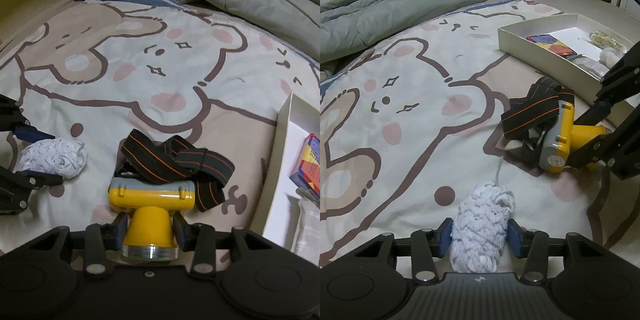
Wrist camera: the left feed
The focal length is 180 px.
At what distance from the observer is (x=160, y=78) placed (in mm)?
265

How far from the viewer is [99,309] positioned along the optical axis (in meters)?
0.035

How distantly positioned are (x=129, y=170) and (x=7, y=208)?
0.358ft

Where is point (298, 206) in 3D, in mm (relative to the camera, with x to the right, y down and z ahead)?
(175, 55, 177)

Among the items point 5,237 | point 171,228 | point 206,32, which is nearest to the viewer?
point 171,228

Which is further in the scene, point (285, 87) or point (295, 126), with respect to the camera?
point (285, 87)

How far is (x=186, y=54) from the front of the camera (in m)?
0.296

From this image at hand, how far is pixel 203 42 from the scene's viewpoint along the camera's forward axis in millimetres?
308

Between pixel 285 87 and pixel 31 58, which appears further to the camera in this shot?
pixel 31 58

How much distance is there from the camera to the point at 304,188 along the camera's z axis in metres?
0.169

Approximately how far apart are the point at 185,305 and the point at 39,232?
0.634 feet

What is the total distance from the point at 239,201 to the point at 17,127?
25.2 centimetres

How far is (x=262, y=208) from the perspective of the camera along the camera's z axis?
0.521 feet

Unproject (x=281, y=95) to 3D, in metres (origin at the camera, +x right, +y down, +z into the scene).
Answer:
(0.214, -0.117, 0.258)

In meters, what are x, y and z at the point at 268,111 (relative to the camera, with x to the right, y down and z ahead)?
(0.169, -0.077, 0.242)

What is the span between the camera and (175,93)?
0.251 m

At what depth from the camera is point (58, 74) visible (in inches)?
10.89

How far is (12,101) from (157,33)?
0.321m

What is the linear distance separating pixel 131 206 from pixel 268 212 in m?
0.117

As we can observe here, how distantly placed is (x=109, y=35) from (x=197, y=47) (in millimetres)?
197

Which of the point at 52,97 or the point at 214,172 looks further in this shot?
the point at 52,97

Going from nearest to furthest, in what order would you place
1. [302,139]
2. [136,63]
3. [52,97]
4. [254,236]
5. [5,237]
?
[254,236]
[5,237]
[302,139]
[52,97]
[136,63]

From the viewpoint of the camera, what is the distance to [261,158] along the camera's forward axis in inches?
8.17
